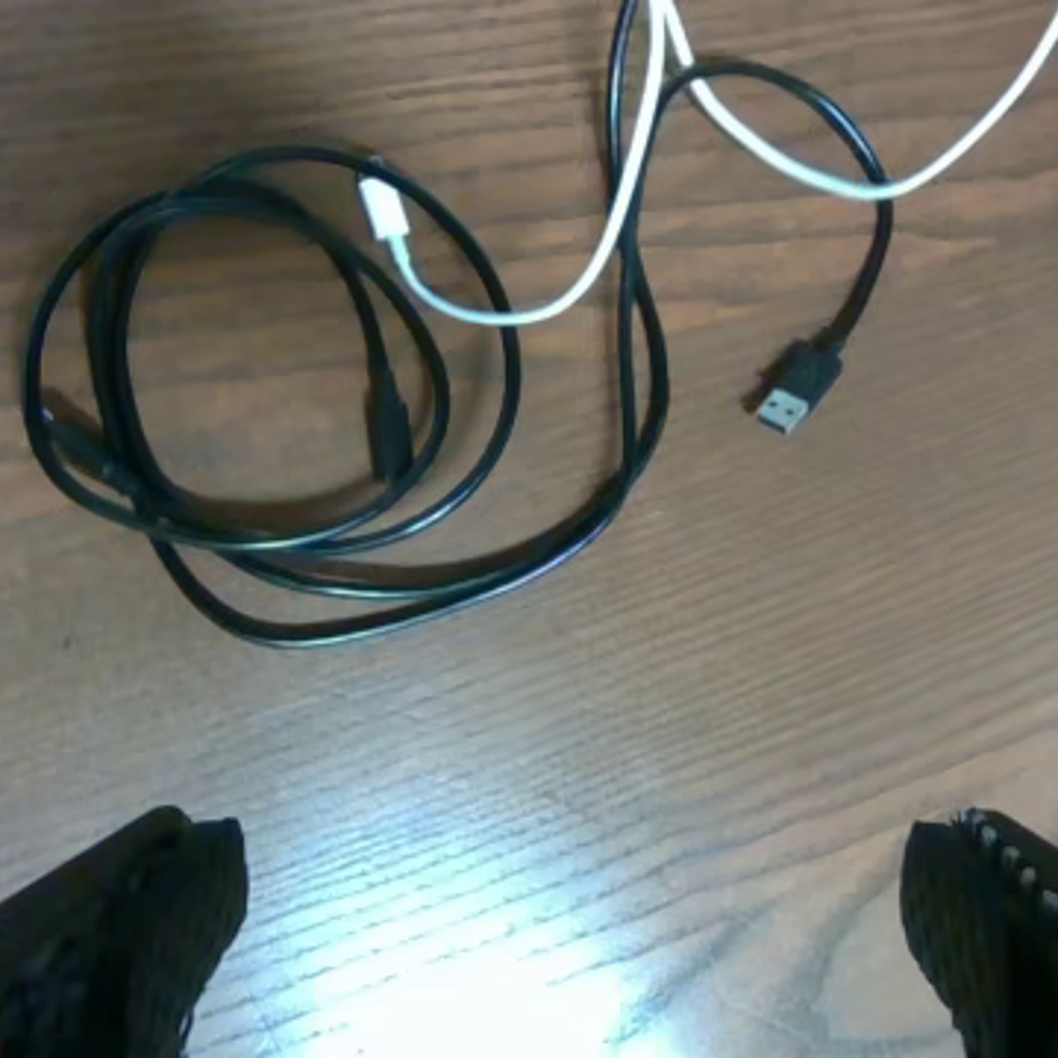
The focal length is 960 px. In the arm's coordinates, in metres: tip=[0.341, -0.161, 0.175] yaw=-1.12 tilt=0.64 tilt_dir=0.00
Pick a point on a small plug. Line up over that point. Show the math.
Small plug: at (803, 371)
Spot straight below the gripper: (372, 718)
Offset right in the image ≈ 0.132 m
Offset up in the image ≈ 0.109 m
Image right, in the arm's axes = (cos(yaw), sin(yaw)) = (cos(-1.12), sin(-1.12)) = (0.436, -0.900)
Image up, in the arm's axes = (-sin(yaw), cos(yaw)) = (0.900, 0.436)
Move = offset right × image right + offset up × image up = 0.132 × (0.436, -0.900) + 0.109 × (0.900, 0.436) = (0.156, -0.071) m
Goal = tip + move = (0.341, -0.161) + (0.156, -0.071) = (0.497, -0.232) m
Length of the move = √(0.156² + (-0.071)²) = 0.171 m
Already lined up (within 0.02 m)? 0.171 ≥ 0.02, so no
